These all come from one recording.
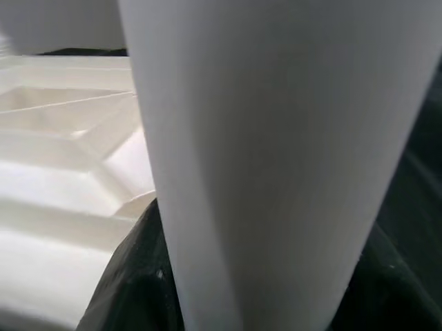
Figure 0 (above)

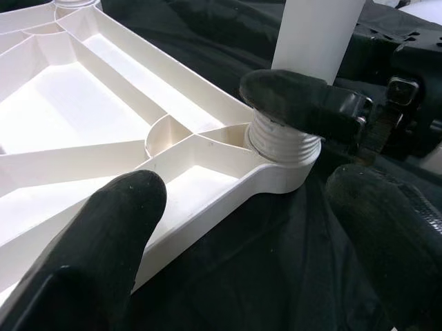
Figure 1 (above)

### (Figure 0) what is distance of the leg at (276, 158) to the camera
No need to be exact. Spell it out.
five centimetres

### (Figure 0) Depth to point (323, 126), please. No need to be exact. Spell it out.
five centimetres

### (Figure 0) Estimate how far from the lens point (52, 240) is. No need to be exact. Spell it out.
fifteen centimetres

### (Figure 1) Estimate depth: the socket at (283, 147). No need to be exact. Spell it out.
seventeen centimetres

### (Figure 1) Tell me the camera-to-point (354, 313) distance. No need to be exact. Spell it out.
sixteen centimetres

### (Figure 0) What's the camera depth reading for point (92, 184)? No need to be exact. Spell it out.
nineteen centimetres

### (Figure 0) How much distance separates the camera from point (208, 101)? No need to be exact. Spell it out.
four centimetres

